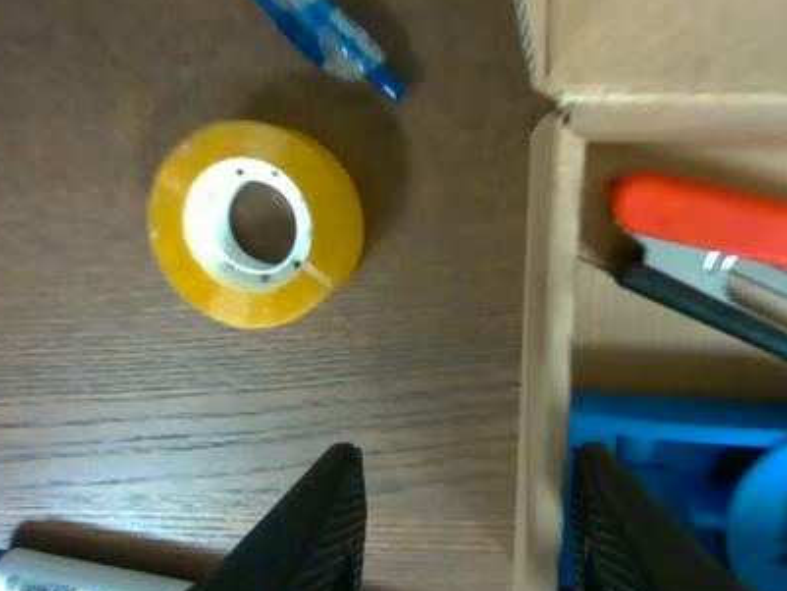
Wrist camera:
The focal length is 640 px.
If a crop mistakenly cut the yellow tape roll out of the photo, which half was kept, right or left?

Right

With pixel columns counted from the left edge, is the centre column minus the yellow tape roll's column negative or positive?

Positive

